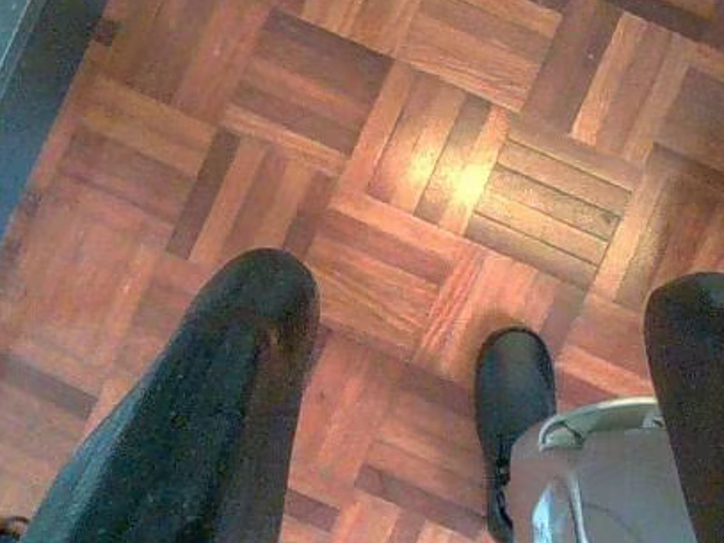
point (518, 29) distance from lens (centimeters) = 65
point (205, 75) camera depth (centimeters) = 68
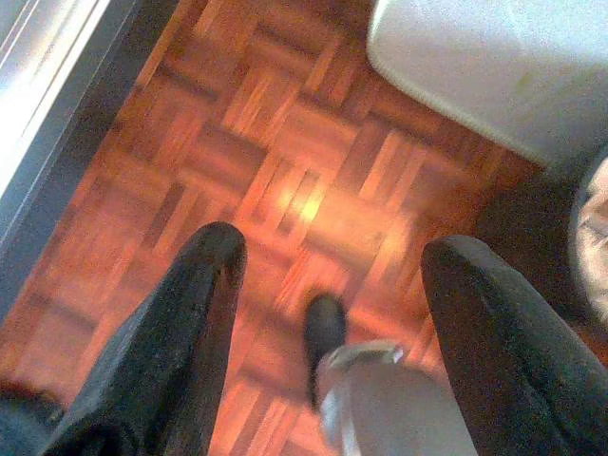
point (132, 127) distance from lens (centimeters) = 67
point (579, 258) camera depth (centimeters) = 40
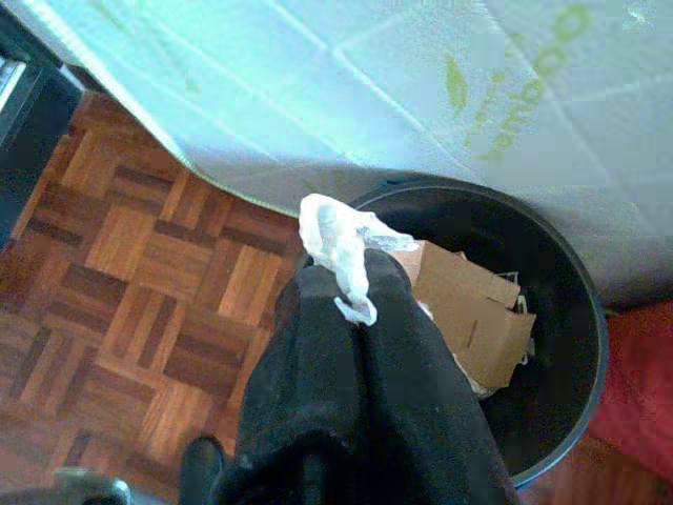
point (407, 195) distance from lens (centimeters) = 45
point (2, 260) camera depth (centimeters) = 80
